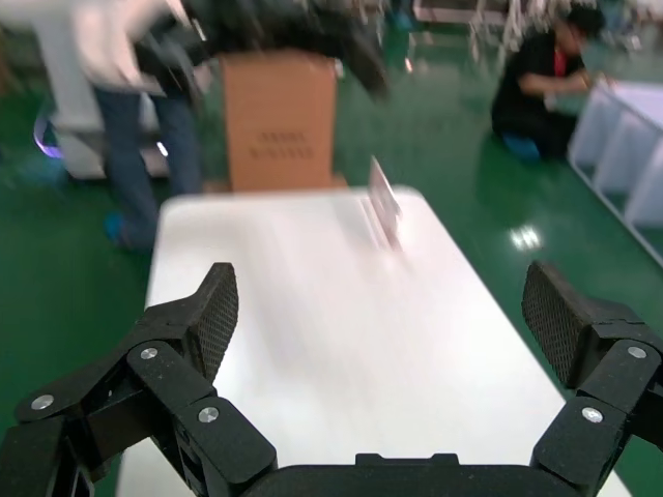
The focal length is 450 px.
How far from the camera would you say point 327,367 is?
2.151 ft

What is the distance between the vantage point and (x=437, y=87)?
11.563 feet

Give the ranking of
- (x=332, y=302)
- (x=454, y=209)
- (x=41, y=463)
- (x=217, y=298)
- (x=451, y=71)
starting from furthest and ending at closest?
1. (x=451, y=71)
2. (x=454, y=209)
3. (x=332, y=302)
4. (x=217, y=298)
5. (x=41, y=463)

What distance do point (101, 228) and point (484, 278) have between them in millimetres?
1630

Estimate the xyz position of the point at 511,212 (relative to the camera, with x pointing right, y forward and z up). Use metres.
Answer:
(0.867, 2.134, 0.172)

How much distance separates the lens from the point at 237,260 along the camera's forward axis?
0.849m

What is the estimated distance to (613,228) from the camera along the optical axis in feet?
6.679

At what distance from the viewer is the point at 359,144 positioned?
2714 millimetres

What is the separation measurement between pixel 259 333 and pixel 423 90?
125.08 inches

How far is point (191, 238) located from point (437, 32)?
188.00 inches

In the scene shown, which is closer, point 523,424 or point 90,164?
point 523,424

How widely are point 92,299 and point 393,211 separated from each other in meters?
1.267

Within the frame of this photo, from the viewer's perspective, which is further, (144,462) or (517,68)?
(517,68)

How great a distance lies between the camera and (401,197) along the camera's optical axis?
101.9cm

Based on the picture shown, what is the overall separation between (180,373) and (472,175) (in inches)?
98.71

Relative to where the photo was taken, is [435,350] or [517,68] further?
[517,68]

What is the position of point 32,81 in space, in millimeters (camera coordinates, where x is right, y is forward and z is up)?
(-2225, 3472, 1249)

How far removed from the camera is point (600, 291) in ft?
5.572

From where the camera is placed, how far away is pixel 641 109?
81.38 inches

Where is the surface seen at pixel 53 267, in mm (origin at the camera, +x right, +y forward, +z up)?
(-1074, 1792, -75)

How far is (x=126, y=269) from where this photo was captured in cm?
177.8

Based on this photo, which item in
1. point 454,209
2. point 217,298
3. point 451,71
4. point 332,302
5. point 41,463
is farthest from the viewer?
point 451,71

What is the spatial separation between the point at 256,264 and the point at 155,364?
75.2 cm
